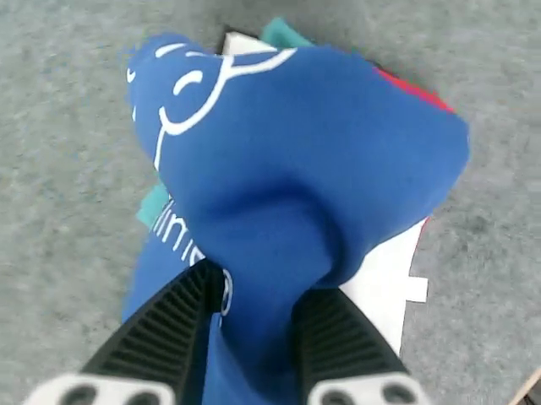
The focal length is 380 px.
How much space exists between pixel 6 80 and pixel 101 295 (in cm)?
18.6

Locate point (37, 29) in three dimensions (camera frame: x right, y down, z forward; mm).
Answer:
(-189, -136, 298)

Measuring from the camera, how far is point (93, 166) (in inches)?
11.55

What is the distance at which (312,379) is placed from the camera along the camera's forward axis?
0.264 ft

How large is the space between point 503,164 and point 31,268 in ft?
1.185

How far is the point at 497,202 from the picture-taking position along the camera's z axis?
0.273 metres

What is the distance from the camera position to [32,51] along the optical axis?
29.8 cm

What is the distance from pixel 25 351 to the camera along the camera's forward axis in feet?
0.974

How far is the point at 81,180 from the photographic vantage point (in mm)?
294

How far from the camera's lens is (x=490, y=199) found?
273mm

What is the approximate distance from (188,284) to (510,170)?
0.835 ft

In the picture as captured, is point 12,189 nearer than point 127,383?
No

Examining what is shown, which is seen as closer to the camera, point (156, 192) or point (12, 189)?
point (156, 192)

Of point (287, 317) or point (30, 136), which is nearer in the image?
point (287, 317)

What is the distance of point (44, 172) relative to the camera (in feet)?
0.972

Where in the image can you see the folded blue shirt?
(296, 169)

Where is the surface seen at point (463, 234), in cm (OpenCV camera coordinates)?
(13.3, 2.3, 27.5)

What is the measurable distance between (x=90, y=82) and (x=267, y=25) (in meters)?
0.142
